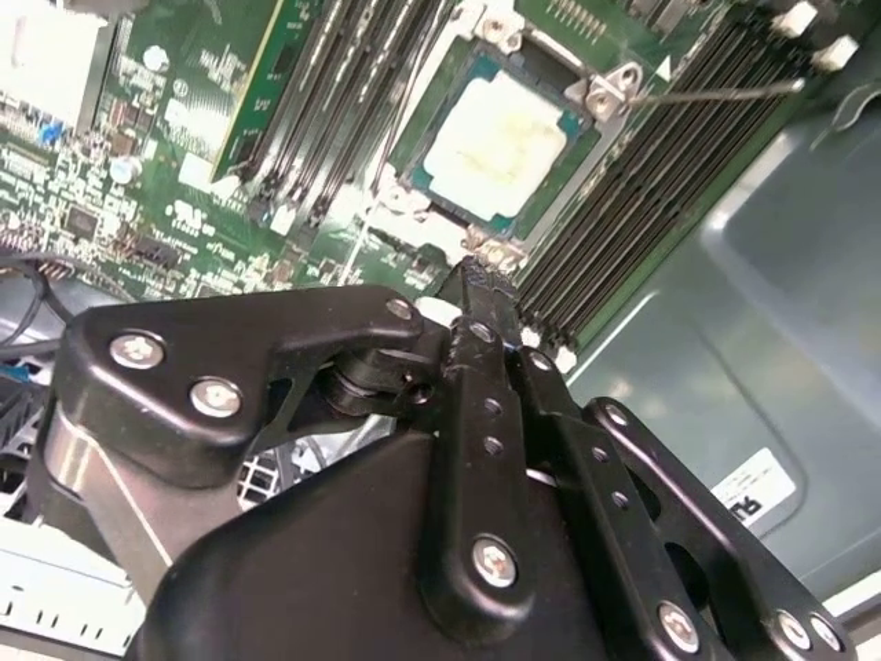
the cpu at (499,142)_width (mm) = 44
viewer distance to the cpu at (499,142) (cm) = 20.2
